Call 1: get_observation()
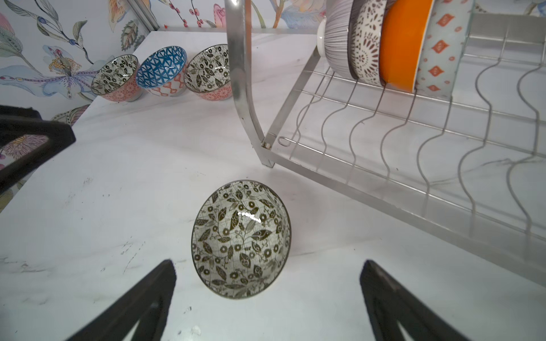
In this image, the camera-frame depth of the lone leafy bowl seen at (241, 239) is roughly 26.2 cm.
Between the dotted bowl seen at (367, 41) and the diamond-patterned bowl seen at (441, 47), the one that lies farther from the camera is the dotted bowl.
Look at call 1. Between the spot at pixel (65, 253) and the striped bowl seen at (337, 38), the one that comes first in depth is the striped bowl seen at (337, 38).
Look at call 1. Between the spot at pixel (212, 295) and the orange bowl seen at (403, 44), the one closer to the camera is the orange bowl seen at (403, 44).
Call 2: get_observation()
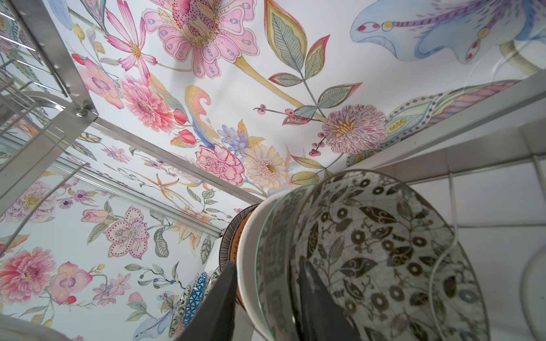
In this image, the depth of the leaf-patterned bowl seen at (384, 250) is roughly 14.6 cm.
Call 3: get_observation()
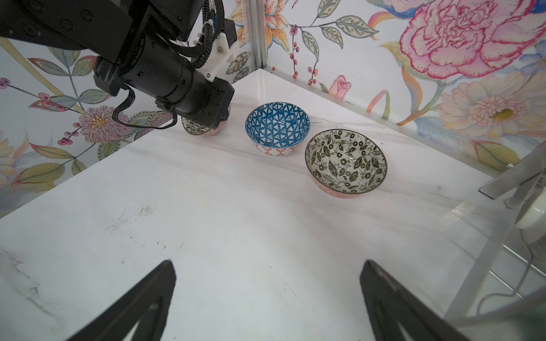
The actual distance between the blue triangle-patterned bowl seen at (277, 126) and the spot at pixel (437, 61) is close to 29.9 cm.
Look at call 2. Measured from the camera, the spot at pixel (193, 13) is 23.0 cm away.
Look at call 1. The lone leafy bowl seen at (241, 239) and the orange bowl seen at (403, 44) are 29.2 cm apart.
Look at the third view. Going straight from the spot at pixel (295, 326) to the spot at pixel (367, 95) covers 44.4 cm.
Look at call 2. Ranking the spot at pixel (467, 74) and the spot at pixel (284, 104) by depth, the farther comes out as the spot at pixel (284, 104).
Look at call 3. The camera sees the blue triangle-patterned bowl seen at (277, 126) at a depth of 39.6 cm.
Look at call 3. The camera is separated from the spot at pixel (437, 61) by 33.3 cm.
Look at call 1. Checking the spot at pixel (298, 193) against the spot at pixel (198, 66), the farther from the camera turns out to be the spot at pixel (198, 66).
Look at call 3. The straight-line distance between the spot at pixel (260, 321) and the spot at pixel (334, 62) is 49.8 cm.
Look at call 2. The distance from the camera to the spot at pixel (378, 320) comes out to 13.0 cm.
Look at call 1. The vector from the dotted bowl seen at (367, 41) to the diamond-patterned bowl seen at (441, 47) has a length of 7.0 cm.
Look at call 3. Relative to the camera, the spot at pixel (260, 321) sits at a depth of 22.4 cm.
